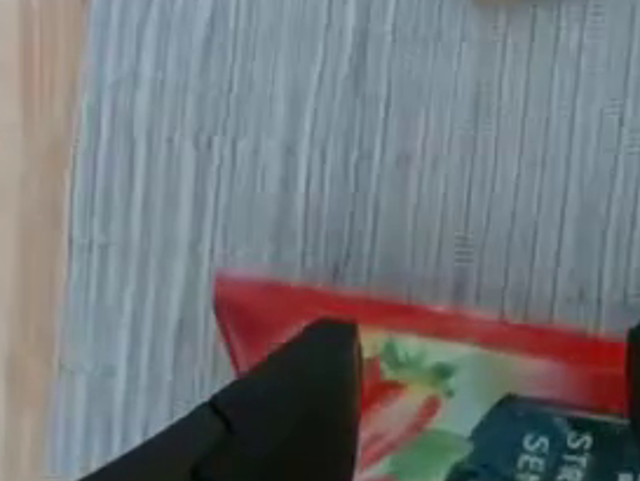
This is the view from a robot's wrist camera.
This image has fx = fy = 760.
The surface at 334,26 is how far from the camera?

The distance from the camera to the surface at 334,26 is 13.5cm.

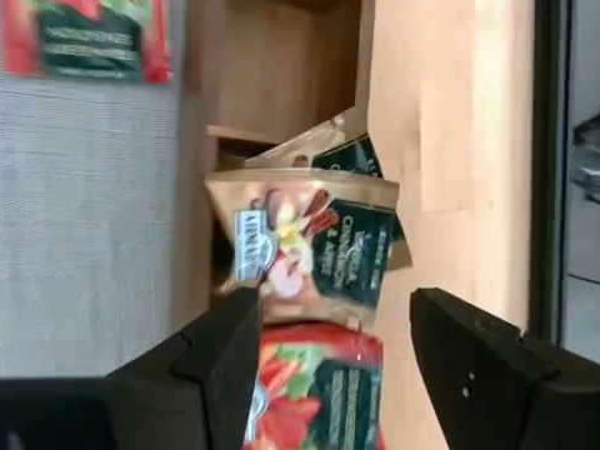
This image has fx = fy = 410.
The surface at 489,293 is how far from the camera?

The distance from the camera to the surface at 489,293 is 31.6cm.

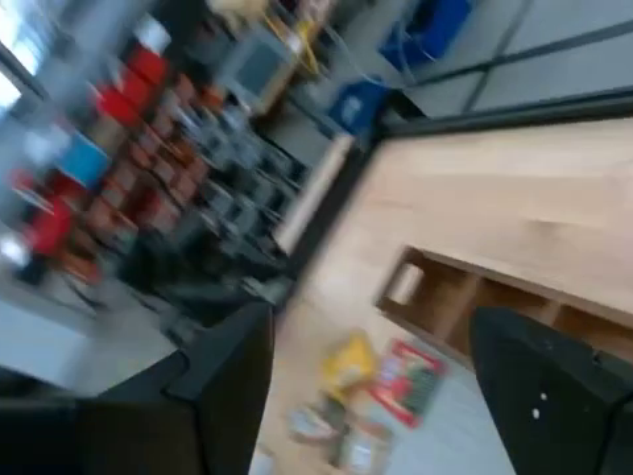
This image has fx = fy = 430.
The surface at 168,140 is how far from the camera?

The distance from the camera to the surface at 168,140 is 214.4cm.

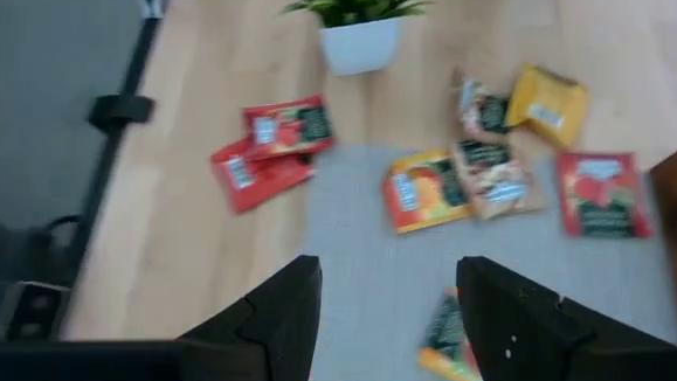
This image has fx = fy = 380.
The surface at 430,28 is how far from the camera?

The distance from the camera to the surface at 430,28 is 39.0cm.

